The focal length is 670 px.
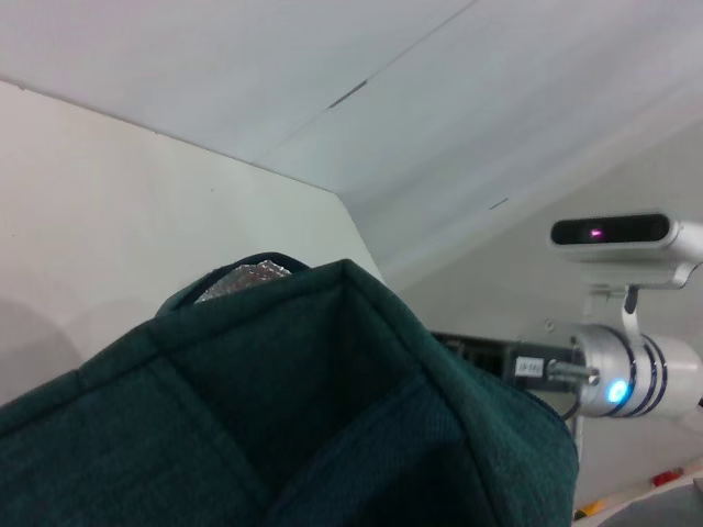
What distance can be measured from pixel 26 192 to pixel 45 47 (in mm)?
91

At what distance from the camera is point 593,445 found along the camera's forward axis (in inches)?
53.73

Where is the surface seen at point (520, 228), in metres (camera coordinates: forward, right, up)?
(1.507, 0.393, 0.085)

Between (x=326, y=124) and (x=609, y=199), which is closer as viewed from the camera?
(x=326, y=124)

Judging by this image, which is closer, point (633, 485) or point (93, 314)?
point (93, 314)

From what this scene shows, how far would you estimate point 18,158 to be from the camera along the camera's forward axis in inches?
15.33

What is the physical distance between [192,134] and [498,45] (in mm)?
304

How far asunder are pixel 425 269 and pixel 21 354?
1.251 metres

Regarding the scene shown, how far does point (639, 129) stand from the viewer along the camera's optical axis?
47.49 inches

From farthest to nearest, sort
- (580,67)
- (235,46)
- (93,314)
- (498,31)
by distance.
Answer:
(580,67), (498,31), (235,46), (93,314)

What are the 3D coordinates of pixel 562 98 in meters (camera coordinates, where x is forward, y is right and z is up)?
(0.867, 0.280, 0.217)

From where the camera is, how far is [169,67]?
467mm

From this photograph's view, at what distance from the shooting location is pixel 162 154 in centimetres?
53.6

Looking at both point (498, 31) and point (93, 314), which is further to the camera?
point (498, 31)

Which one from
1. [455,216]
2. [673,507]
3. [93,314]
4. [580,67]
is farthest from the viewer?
[455,216]

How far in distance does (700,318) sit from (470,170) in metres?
0.761

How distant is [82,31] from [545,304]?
1.273 metres

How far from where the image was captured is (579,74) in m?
0.814

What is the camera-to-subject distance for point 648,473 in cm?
133.9

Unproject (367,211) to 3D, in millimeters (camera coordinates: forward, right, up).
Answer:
(972, 33, 80)

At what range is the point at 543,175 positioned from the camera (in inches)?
47.69

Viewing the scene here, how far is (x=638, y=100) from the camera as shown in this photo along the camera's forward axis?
3.359ft

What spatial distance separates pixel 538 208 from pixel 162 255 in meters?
1.146
